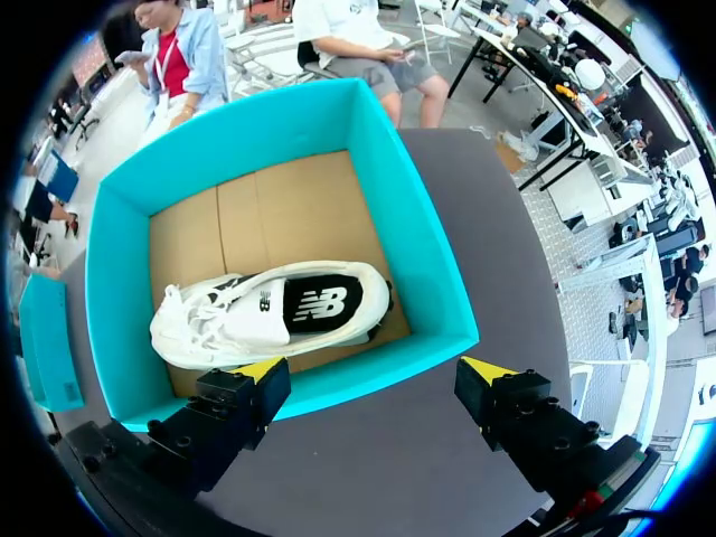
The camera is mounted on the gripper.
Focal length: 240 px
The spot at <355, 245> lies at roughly 11.9 inches from the camera.
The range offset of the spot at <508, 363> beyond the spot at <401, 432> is 1.9 inches.
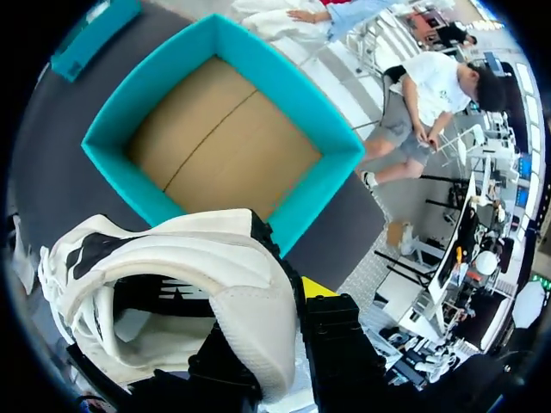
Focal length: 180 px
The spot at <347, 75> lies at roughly 46.2 inches from the camera.
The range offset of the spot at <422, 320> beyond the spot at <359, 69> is 20.9 inches.
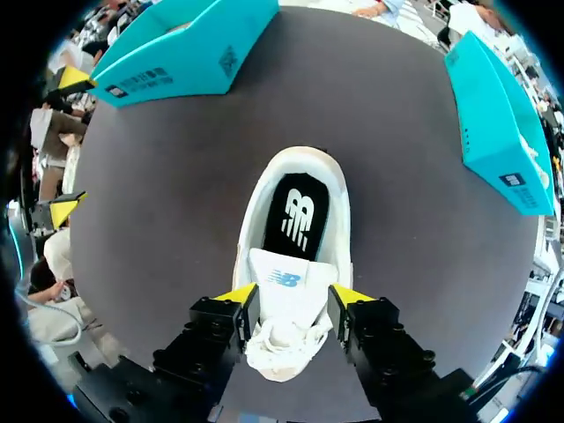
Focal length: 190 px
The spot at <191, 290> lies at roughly 9.3 inches from the camera.
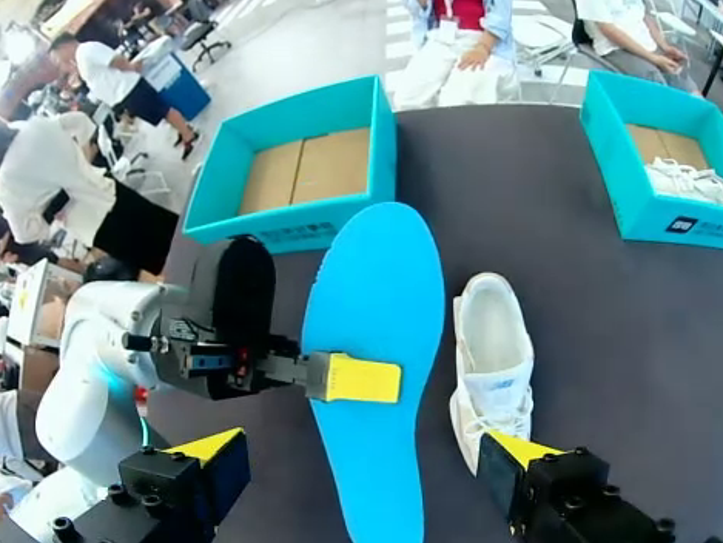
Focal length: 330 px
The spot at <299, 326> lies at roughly 21.8 inches from the camera.
